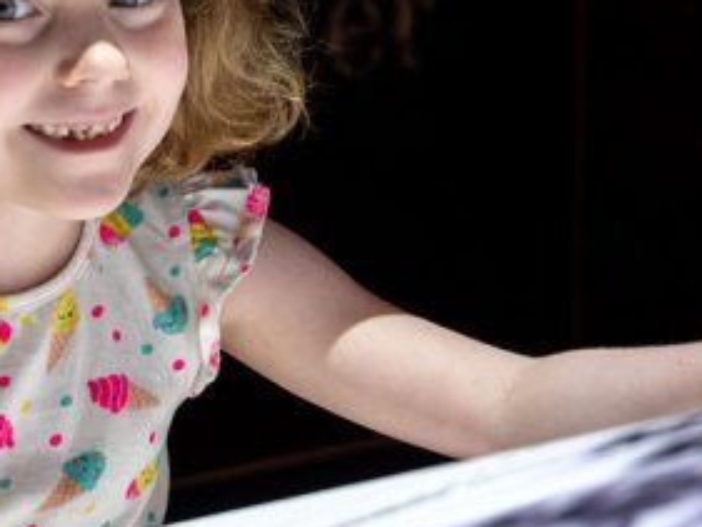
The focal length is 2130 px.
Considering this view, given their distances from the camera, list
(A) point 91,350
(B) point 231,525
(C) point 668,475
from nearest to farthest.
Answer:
(C) point 668,475 → (B) point 231,525 → (A) point 91,350

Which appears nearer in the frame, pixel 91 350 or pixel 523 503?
pixel 523 503

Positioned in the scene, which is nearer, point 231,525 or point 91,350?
point 231,525

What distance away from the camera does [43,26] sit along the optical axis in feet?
4.02

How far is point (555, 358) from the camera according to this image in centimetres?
138

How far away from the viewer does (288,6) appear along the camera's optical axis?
177 cm

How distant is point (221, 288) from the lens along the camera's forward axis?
149 cm

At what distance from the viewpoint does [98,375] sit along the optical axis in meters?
1.44

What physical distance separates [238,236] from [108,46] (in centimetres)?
32

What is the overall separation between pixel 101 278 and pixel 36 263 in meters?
0.07

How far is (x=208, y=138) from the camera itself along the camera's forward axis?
5.04 feet

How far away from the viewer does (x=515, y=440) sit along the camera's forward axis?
136cm

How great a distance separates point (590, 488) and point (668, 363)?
0.50 m

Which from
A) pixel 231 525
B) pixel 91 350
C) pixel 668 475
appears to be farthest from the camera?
pixel 91 350

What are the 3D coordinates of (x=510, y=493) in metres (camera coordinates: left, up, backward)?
(-0.06, -0.09, -0.80)

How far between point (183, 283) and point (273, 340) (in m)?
0.08

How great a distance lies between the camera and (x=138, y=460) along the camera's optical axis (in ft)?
4.73

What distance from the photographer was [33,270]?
1.41m

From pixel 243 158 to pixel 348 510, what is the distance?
812mm

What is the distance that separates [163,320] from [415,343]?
0.18m

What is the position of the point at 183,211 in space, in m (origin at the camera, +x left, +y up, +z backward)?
(0.12, 0.04, -1.51)

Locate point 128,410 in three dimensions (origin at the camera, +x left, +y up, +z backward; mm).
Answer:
(151, -100, -1441)
